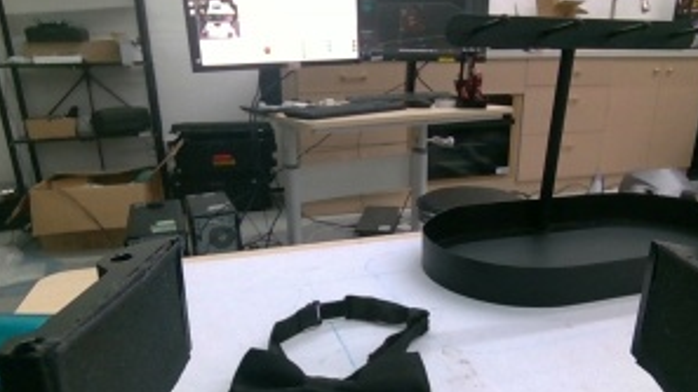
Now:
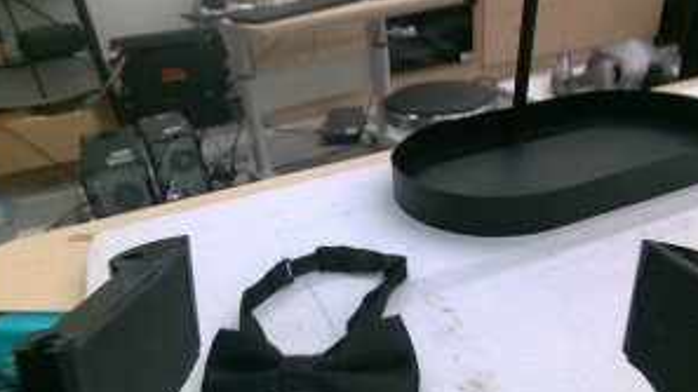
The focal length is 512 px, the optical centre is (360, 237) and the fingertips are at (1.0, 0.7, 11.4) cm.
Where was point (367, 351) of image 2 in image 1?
[385, 380]
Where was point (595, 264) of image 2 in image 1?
[610, 337]
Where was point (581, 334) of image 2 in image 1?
out of view
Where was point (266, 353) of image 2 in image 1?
[290, 371]
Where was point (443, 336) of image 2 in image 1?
[457, 382]
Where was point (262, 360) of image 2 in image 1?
[285, 378]
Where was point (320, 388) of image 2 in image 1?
out of view
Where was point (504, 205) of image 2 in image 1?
[527, 276]
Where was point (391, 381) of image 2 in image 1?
out of view
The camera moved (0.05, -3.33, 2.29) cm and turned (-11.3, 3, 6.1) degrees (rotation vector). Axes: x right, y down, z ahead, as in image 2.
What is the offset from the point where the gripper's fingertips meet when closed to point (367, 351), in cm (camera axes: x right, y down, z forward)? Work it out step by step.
Same point in image 1: (385, 380)
Lens distortion: small
With the camera's turn undone = (385, 380) rotated by (11.3, -3, -6.1) degrees = (367, 274)
Parallax in y = 274 − 351 = -77 px
Pixels from centre = 274 − 237 = 37 px
Depth = (focal length × move down − pixels from centre × move ahead) ÷ parallax = (512 × (-3.33) − 37 × 2.29) ÷ (-77) = (-1704.96 − 84.73) ÷ (-77) = -1789.69 ÷ (-77) = 23.2 cm
Right of the camera = (x − centre x) × depth ÷ focal length = (367 − 360) × 23.2 ÷ 512 = 0.3 cm
Down from the camera = (y − centre y) × depth ÷ focal length = (351 − 237) × 23.2 ÷ 512 = 5.2 cm
From the fingertips = (right, down, depth) − fingertips = (0.3, 5.2, 23.2) − (1.0, 0.7, 11.4) = (-0.7, 4.5, 11.8) cm
Would the fingertips close on that exact spot? no
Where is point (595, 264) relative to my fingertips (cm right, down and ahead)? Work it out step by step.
Same point in image 1: (610, 337)
Lens distortion: small
With the camera's turn undone = (610, 337) rotated by (11.3, -3, -6.1) degrees = (578, 209)
Parallax in y = 209 − 264 = -55 px
Pixels from centre = 209 − 237 = -28 px
Depth = (focal length × move down − pixels from centre × move ahead) ÷ parallax = (512 × (-3.33) − (-28) × 2.29) ÷ (-55) = (-1704.96 − (-64.12)) ÷ (-55) = -1640.84 ÷ (-55) = 29.8 cm
Right of the camera = (x − centre x) × depth ÷ focal length = (595 − 360) × 29.8 ÷ 512 = 13.7 cm
Down from the camera = (y − centre y) × depth ÷ focal length = (264 − 237) × 29.8 ÷ 512 = 1.6 cm
From the fingertips = (right, down, depth) − fingertips = (13.7, 1.6, 29.8) − (1.0, 0.7, 11.4) = (12.7, 0.9, 18.4) cm
Would the fingertips close on that exact spot? no
